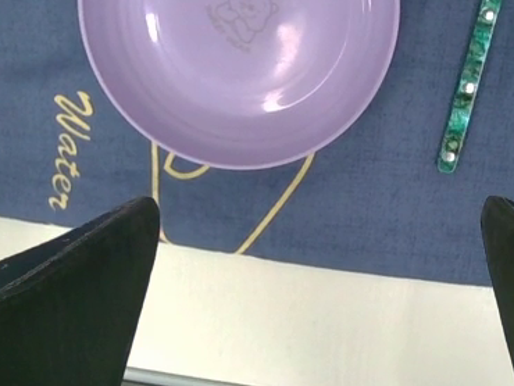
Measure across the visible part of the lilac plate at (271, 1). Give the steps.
Real span ≈ 20.0 cm
Edges: (79, 1), (398, 1)
Apparent span = 398 − 79 = 319 px
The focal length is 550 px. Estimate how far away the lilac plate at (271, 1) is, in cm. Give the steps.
Depth = focal length × real span / apparent span = 550 × 20.0 / 319 = 34.5 cm
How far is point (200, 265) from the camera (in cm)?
39.2
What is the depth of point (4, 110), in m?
0.381
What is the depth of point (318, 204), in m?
0.370
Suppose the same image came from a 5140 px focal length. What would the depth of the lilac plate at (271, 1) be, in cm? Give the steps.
Depth = focal length × real span / apparent span = 5140 × 20.0 / 319 = 322.3 cm
